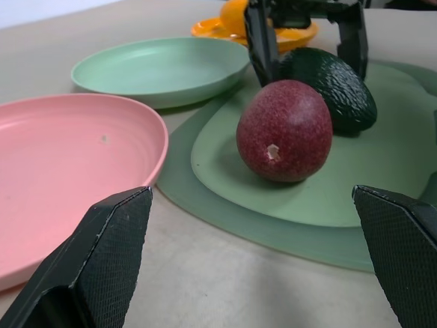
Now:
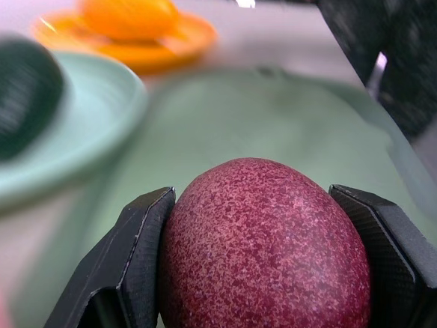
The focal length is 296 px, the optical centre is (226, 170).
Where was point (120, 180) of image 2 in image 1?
[224, 103]
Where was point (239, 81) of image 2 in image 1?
hidden
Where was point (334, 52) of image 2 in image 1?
[434, 47]
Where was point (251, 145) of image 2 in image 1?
hidden
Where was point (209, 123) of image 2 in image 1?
hidden
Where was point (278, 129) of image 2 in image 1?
hidden
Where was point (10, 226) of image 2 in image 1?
[164, 114]
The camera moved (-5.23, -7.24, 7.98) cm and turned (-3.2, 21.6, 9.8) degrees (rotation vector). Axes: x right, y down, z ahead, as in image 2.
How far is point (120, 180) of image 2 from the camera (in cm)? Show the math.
Same point in image 1: (224, 103)
Lens distortion: small
With the camera's turn undone = (224, 103) rotated by (3.2, -21.6, -9.8) degrees = (91, 90)
Disparity in y = 90 - 180 = -90 px
Pixels from centre = 90 - 170 = -80 px
Depth = (focal length * move down - pixels from centre * move ahead) / disparity = (296 * (-7.24) - (-80) * 7.98) / (-90) = (-2143.04 - (-638.4)) / (-90) = -1504.64 / (-90) = 16.7 cm
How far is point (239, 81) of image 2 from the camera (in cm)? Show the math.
Same point in image 1: hidden, so can't triangulate
Depth by eye ~ 27.9 cm
